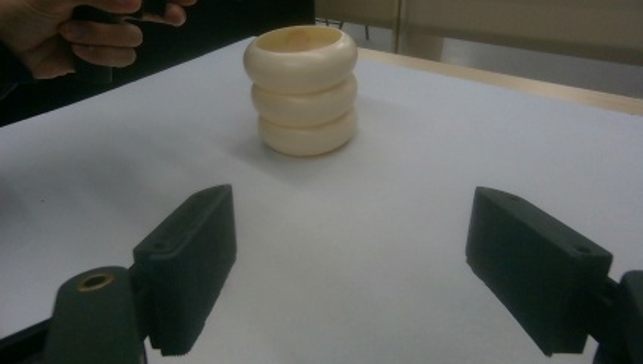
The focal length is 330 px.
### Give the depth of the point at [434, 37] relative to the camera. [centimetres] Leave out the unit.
163.9

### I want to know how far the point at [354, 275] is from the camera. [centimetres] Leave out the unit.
21.8

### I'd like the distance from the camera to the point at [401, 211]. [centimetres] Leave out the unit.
26.0

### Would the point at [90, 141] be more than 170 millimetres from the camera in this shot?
yes

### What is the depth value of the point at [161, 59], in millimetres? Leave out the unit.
563

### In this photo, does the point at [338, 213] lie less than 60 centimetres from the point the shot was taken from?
yes

